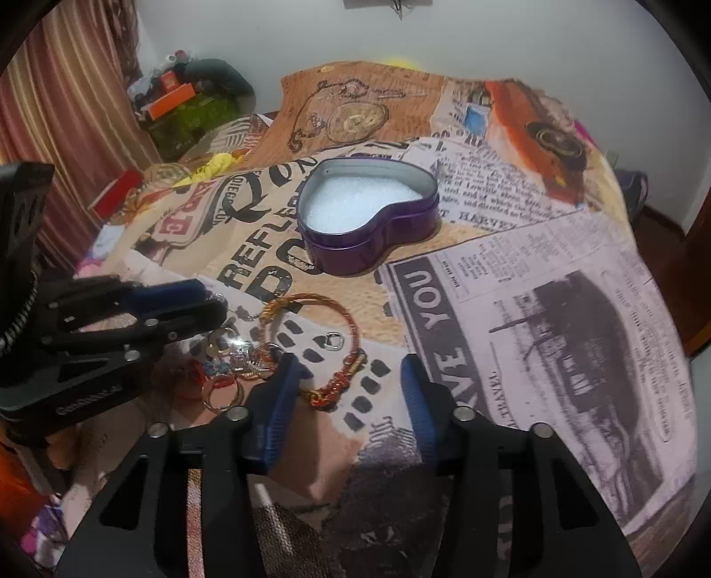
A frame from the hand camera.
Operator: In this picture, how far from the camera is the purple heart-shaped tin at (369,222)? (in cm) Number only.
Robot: 15.8
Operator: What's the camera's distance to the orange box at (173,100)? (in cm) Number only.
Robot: 97.7
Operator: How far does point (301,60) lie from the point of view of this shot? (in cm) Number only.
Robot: 106.7
